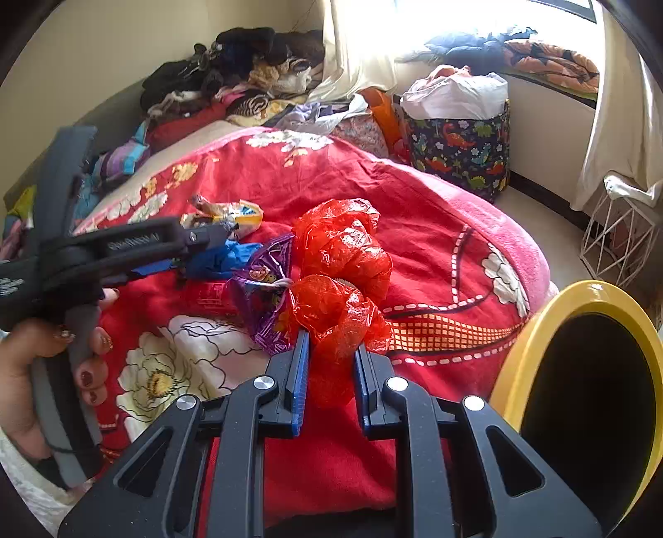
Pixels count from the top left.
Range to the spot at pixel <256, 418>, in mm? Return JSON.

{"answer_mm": 62}

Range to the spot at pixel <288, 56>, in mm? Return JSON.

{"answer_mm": 1171}

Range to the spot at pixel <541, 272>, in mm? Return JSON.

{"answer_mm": 229}

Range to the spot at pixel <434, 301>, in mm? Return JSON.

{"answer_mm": 186}

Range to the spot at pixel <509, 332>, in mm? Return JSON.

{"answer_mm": 169}

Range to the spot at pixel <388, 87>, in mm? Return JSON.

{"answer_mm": 1263}

